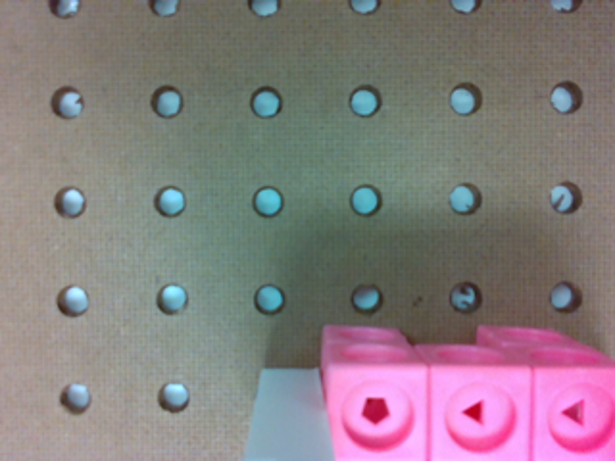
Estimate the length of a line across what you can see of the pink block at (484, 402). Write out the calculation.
Real size ≈ 1.9 cm
Edge pixels: (431, 402), (529, 402)
Apparent size = 529 − 431 = 98 px
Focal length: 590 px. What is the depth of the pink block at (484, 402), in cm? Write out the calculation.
Distance = focal length × real size / apparent size = 590 × 1.9 / 98 = 11.4 cm
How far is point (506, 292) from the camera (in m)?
0.148
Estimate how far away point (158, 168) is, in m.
0.147
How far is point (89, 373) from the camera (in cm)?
14.9
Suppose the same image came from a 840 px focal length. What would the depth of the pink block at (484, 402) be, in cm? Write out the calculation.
Distance = focal length × real size / apparent size = 840 × 1.9 / 98 = 16.3 cm
